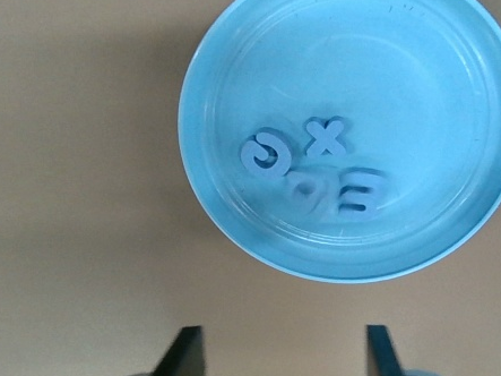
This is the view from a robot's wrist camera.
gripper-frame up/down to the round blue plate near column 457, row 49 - 12.5 centimeters up
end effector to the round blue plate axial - 8.7 centimeters
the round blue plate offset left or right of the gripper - 9.1 centimeters right
